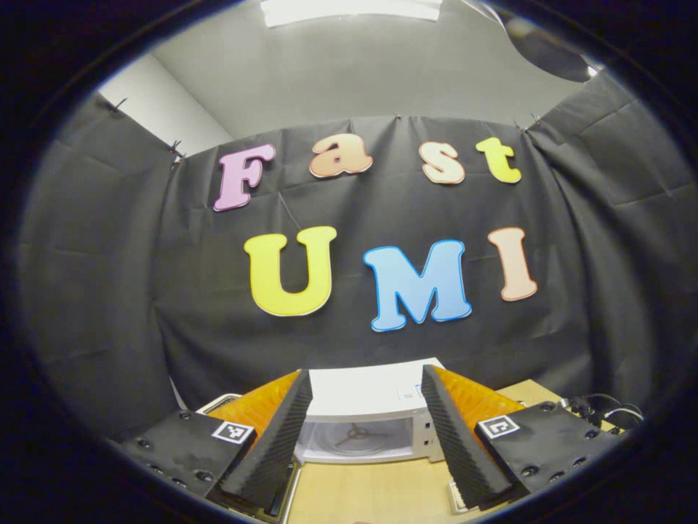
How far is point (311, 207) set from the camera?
0.84 m

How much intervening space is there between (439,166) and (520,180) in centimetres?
41.5

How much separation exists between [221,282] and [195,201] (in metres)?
0.48

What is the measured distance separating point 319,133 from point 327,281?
775 mm

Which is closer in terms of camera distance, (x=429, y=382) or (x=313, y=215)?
(x=429, y=382)

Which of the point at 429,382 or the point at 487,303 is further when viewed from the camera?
the point at 487,303

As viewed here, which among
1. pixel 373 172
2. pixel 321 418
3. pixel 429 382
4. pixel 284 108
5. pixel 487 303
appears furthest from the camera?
pixel 284 108

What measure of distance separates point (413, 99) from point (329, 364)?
257.6 centimetres

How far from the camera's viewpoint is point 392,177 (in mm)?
842

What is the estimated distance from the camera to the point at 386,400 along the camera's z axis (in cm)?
40.1

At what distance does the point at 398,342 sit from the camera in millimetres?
729

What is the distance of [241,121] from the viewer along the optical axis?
6.583 ft

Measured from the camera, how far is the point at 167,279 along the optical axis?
2.618ft

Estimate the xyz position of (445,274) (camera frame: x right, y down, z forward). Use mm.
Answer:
(330, 46, 747)

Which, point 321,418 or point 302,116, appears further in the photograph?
point 302,116

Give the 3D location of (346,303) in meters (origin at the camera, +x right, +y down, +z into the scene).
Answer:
(-0.009, 0.155, 0.763)

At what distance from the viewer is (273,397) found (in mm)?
107

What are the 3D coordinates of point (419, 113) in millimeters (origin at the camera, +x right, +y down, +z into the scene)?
(728, -1816, 1934)

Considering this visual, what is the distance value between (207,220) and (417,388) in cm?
102.1

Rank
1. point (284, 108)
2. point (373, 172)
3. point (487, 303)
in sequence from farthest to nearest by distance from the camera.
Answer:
point (284, 108) → point (373, 172) → point (487, 303)

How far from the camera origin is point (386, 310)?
0.75 m

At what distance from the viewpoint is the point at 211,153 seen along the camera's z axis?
0.94 metres

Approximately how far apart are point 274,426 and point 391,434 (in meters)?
0.61
